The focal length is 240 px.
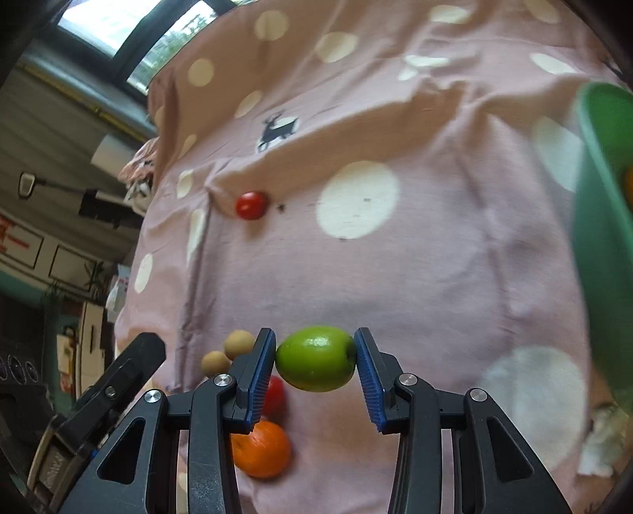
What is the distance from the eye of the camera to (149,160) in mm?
527

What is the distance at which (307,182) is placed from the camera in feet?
0.690

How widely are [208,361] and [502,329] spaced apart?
7.83 inches

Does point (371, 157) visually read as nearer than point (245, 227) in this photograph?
Yes

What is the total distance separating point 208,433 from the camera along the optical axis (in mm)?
50

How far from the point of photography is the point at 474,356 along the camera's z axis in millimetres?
98

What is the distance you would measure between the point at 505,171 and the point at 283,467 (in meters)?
0.223

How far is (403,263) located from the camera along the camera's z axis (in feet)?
0.470

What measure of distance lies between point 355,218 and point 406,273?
58 millimetres

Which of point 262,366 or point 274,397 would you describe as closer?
point 262,366

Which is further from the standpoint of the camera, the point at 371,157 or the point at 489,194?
the point at 371,157

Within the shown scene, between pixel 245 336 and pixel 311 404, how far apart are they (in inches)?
2.72

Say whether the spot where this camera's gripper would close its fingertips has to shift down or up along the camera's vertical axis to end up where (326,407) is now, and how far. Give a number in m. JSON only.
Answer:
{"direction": "down", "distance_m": 0.049}

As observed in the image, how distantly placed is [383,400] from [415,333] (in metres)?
0.065

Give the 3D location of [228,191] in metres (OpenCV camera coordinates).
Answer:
(-0.094, -0.086, 0.240)

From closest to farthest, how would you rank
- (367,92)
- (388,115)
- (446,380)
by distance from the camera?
1. (446,380)
2. (388,115)
3. (367,92)

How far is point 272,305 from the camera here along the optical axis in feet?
0.614

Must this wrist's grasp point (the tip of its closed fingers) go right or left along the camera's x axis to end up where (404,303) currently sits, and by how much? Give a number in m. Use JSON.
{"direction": "right", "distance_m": 0.051}

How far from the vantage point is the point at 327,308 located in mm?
162

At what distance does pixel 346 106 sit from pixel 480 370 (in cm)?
26.6

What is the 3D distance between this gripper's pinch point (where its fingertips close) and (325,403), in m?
0.048

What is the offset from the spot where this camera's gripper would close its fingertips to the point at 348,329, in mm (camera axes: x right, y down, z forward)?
(20, 0, 19)

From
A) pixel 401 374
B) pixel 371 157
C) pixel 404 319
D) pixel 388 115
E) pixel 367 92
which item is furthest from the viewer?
pixel 367 92

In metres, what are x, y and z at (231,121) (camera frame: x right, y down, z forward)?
(-0.158, -0.281, 0.376)

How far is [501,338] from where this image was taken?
0.088 m

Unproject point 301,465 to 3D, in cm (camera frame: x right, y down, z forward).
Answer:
(-1.0, 13.0, 12.5)

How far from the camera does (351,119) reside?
0.559ft
